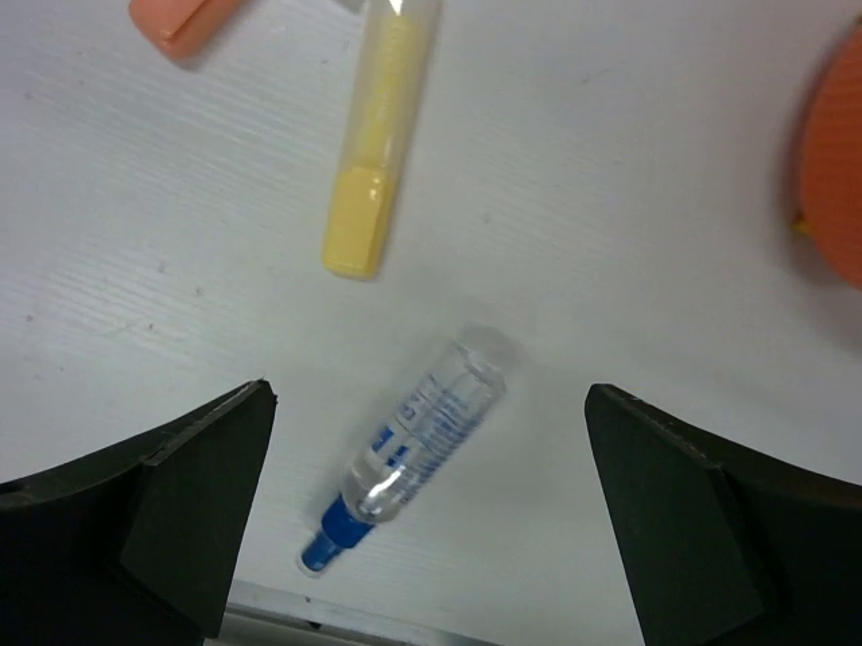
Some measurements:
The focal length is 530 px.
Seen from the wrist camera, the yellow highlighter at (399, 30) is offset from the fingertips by 1 cm left.
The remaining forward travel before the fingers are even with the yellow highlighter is 13 cm.
